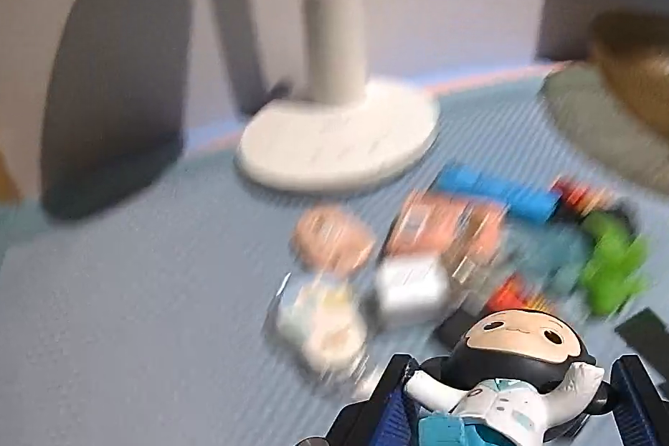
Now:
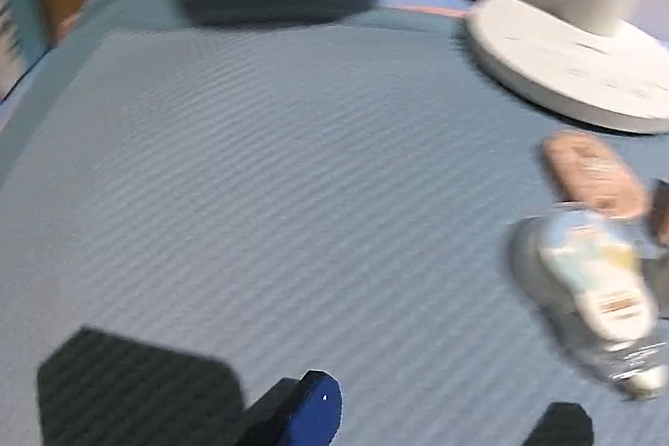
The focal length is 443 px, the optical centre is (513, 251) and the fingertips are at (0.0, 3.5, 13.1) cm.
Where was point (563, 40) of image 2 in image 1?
[311, 128]
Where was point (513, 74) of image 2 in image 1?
[269, 178]
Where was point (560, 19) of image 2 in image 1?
[311, 106]
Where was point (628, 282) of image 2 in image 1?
[341, 318]
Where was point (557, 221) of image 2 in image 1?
[287, 293]
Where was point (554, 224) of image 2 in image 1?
[285, 296]
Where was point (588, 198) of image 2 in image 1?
[322, 262]
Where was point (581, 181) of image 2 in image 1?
[315, 250]
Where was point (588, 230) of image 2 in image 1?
[312, 290]
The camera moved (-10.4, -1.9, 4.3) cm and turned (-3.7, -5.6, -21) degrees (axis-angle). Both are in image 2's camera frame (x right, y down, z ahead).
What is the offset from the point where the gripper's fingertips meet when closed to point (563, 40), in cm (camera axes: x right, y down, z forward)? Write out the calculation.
In image 1: (311, 128)
Lens distortion: too large to triangulate
Depth: about 25.2 cm
Right of the camera: about 3.1 cm
Down from the camera: about -13.2 cm
Offset = (right, down, depth) - fingertips = (3.1, -13.2, 25.2) - (0.0, 3.5, 13.1) = (3.1, -16.7, 12.1) cm
Between the fingers? no
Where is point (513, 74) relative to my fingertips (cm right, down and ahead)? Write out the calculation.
In image 1: (269, 178)
Lens distortion: too large to triangulate
Depth: about 21.9 cm
Right of the camera: about 0.0 cm
Down from the camera: about -9.3 cm
Offset = (right, down, depth) - fingertips = (0.0, -9.3, 21.9) - (0.0, 3.5, 13.1) = (0.0, -12.8, 8.8) cm
Between the fingers? no
